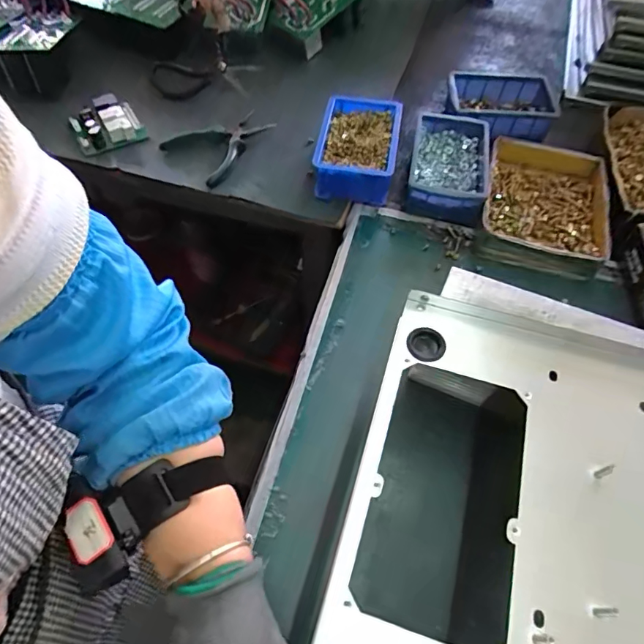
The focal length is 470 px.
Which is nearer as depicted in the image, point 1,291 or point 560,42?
point 1,291

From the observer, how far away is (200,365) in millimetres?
337

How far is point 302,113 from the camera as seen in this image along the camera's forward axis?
0.677 m

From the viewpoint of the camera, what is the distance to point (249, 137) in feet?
2.125

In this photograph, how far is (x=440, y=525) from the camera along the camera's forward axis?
0.415 m

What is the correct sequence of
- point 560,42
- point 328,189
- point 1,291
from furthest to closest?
1. point 560,42
2. point 328,189
3. point 1,291

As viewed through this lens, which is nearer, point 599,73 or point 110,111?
point 110,111

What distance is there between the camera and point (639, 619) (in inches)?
11.65

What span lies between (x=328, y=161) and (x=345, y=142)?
3.5 cm

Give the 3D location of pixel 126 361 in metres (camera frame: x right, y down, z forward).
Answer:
(-0.126, 0.026, 0.304)

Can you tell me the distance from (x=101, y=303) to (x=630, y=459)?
1.198 ft

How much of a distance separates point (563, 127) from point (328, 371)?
524 millimetres

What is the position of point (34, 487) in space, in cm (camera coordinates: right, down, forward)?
(-13.2, 7.6, 21.5)

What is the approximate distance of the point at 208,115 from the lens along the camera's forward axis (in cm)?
70.5

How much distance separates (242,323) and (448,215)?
0.618m

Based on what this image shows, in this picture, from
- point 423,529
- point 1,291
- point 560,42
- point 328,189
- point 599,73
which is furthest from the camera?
point 560,42

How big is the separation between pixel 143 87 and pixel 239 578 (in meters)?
0.694

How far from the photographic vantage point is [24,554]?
0.718 ft

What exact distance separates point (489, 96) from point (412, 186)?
0.295m

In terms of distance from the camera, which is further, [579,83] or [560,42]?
[560,42]

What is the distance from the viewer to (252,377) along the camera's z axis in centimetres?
102.4

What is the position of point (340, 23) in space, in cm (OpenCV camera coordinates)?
(3.2, -51.0, 80.4)

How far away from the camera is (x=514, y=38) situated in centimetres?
88.1
